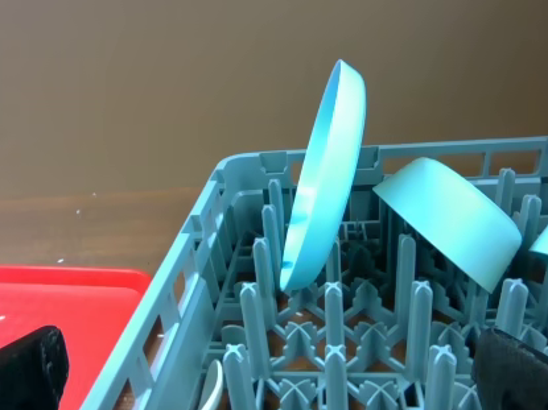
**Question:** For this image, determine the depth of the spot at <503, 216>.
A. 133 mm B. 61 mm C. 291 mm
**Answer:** C

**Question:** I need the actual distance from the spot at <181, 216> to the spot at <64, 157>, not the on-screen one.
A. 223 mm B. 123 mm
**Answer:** A

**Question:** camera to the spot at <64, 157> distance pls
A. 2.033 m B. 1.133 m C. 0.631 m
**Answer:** C

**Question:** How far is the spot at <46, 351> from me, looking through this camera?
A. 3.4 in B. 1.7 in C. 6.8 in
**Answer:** A

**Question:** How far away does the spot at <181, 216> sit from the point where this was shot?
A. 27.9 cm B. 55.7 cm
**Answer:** B

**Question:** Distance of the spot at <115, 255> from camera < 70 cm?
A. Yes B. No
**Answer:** A

